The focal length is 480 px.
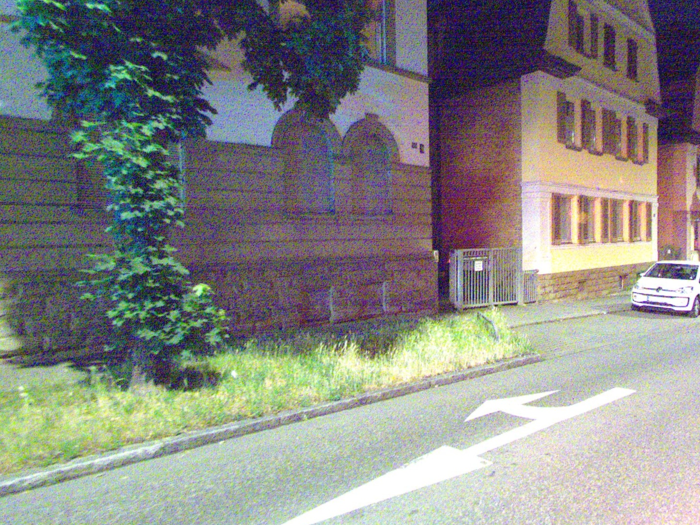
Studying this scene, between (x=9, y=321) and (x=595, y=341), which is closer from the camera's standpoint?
(x=9, y=321)

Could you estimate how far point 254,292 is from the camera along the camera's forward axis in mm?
8344

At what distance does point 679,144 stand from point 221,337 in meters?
23.8

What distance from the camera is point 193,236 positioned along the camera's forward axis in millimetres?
7701

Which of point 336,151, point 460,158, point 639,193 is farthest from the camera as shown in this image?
point 639,193

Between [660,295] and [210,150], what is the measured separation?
12.2 m

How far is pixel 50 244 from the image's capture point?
6546 mm

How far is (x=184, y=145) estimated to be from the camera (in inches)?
299

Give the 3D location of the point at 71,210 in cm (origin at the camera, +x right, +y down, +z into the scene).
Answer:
(-375, -68, 666)

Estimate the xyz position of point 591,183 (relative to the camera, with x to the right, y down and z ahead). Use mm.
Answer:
(8164, -2548, 15895)

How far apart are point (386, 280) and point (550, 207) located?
7.02 m

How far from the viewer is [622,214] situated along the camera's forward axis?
1827 cm

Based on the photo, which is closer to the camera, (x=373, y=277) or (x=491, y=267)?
(x=373, y=277)

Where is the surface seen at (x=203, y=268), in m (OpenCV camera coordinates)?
(-2.32, 0.10, 7.76)

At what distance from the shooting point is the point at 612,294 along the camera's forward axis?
16.9 metres

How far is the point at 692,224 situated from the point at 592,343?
61.1 ft

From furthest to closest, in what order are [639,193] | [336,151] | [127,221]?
[639,193], [336,151], [127,221]

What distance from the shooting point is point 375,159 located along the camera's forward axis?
10.3 metres

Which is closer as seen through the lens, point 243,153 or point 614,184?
point 243,153

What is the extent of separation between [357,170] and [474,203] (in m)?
7.32

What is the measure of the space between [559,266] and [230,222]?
35.6 ft

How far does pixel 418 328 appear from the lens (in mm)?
7555

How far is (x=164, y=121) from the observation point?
4.61 m
